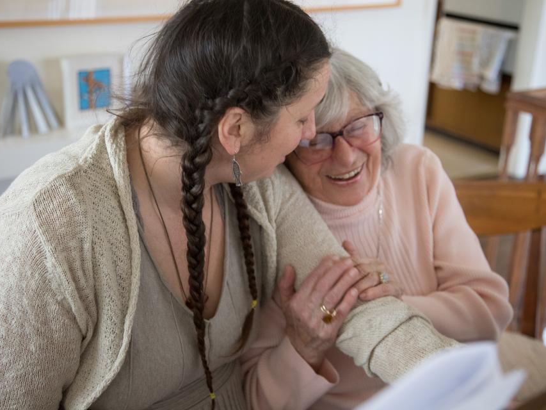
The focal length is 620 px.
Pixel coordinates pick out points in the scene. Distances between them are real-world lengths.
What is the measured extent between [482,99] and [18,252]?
487cm

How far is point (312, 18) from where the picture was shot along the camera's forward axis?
1139 mm

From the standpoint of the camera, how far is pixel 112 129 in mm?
1158

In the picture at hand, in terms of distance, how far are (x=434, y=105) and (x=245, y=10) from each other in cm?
503

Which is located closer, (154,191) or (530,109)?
(154,191)

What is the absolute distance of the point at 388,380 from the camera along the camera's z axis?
1140mm

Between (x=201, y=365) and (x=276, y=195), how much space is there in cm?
39

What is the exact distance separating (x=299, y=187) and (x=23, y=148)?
1.66 metres

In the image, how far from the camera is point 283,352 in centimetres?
135

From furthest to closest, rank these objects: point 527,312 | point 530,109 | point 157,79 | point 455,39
point 455,39
point 530,109
point 527,312
point 157,79

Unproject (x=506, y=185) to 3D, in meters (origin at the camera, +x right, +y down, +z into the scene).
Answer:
(0.67, -0.06, 1.79)

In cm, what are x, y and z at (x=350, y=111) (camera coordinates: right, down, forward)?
(18, -21, 142)

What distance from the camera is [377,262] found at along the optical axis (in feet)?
4.33

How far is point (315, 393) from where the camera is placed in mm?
1329

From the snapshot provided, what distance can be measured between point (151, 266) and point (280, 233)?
1.01 ft

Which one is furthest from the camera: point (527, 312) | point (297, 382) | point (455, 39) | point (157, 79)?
point (455, 39)

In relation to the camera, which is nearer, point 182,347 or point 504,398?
point 504,398

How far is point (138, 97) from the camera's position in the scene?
1.21 m

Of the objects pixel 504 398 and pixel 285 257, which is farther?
pixel 285 257

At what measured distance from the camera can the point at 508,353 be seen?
183 centimetres

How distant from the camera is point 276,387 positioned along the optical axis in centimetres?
136

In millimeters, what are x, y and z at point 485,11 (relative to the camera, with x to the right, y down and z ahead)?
(1732, -1573, 5064)

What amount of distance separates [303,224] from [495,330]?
1.87 feet
